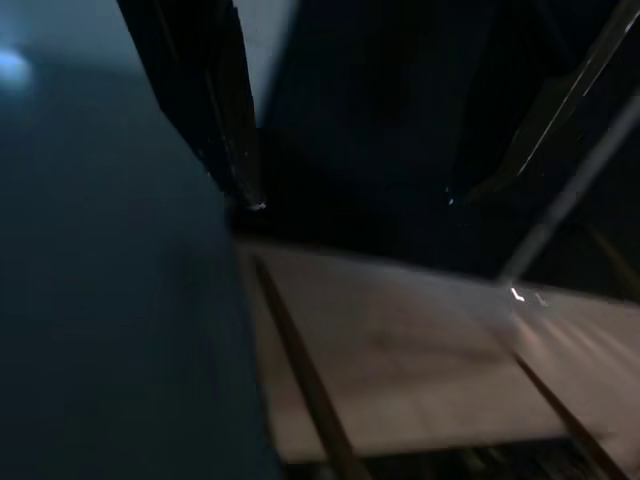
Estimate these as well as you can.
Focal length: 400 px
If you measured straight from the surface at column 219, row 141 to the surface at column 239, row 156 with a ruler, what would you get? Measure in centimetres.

0.7

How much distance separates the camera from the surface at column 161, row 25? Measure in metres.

0.061

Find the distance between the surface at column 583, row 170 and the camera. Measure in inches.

34.1

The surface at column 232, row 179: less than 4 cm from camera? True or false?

False.

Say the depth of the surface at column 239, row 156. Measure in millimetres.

83

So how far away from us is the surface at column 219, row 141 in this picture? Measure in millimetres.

77

